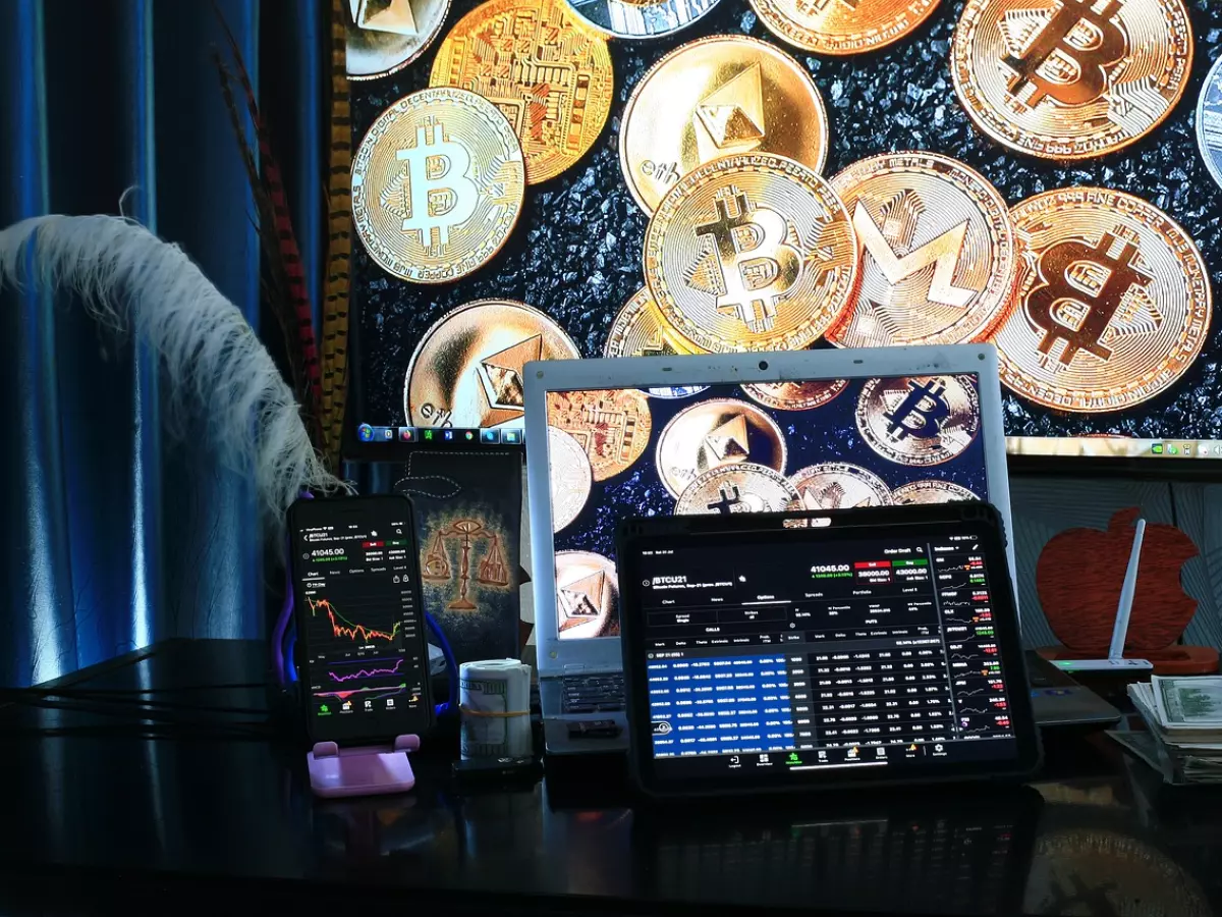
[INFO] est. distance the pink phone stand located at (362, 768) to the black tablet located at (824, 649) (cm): 30.1
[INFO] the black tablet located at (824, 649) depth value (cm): 105.1
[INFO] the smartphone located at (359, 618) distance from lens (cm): 111.0
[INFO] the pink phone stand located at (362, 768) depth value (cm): 106.2
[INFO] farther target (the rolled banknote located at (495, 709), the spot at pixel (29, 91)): spot at pixel (29, 91)
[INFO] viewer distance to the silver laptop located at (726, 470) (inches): 46.4
